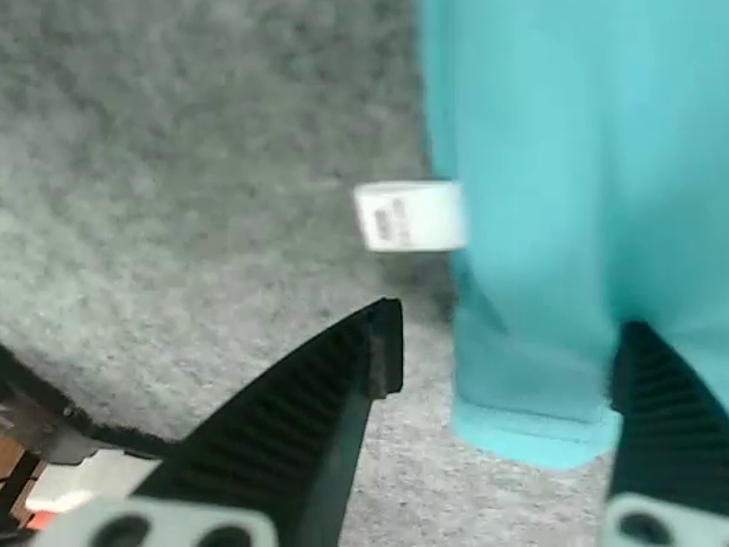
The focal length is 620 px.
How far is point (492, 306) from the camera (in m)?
0.111
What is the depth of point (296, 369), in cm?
10.2
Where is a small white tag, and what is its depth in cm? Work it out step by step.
Pixel: (410, 217)
Edge pixels: (356, 216), (462, 216)
Apparent span = 462 - 356 = 106 px
Real span ≈ 1.7 cm
Depth = focal length * real span / apparent span = 620 * 1.7 / 106 = 9.9 cm
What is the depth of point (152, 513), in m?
0.072
